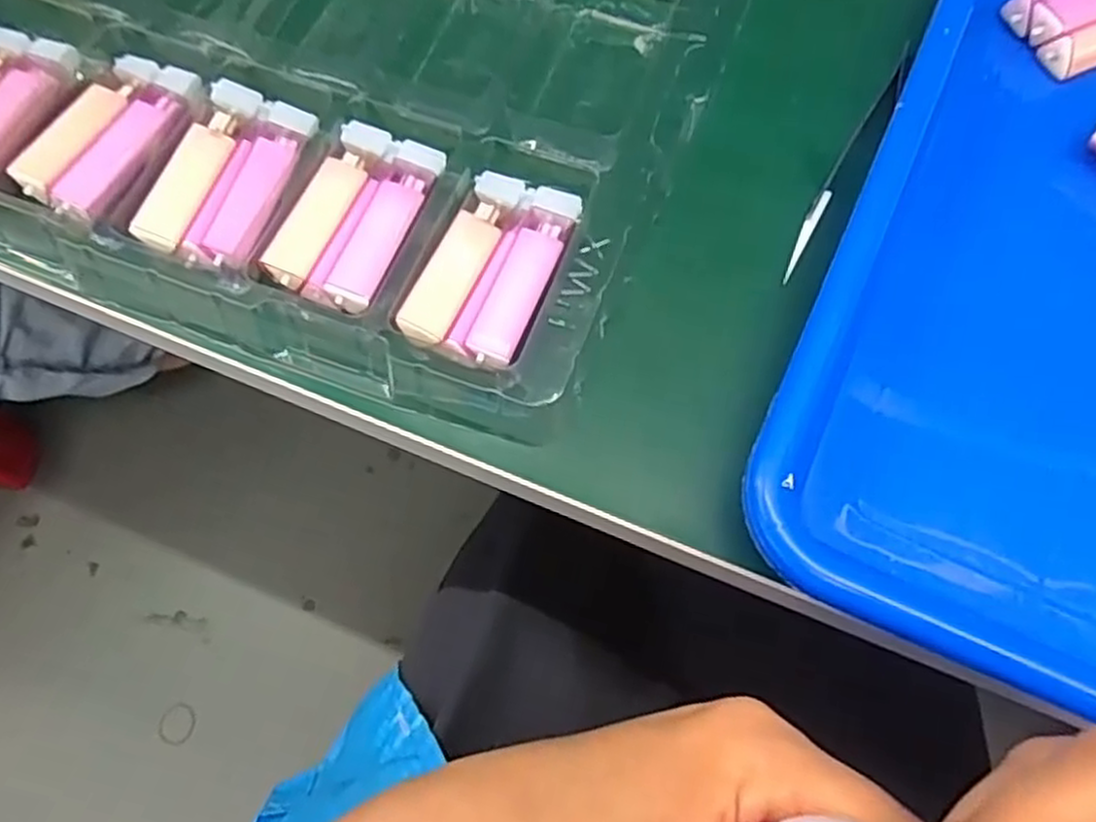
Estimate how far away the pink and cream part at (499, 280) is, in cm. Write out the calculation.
Edges: (553, 188), (468, 363)
True size ≈ 6.7 cm
Apparent size = sqrt((553 - 468)^2 + (363 - 188)^2) = 195 px
Focal length ≈ 750 px
Distance = focal length * true size / apparent size = 750 * 6.7 / 195 = 25.8 cm
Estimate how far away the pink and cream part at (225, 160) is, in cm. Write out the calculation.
Edges: (254, 90), (170, 252)
True size ≈ 6.7 cm
Apparent size = sqrt((254 - 170)^2 + (252 - 90)^2) = 182 px
Distance = focal length * true size / apparent size = 750 * 6.7 / 182 = 27.6 cm
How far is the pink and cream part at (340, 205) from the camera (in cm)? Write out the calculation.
Edges: (390, 134), (301, 295)
True size ≈ 6.5 cm
Apparent size = sqrt((390 - 301)^2 + (295 - 134)^2) = 184 px
Distance = focal length * true size / apparent size = 750 * 6.5 / 184 = 26.5 cm
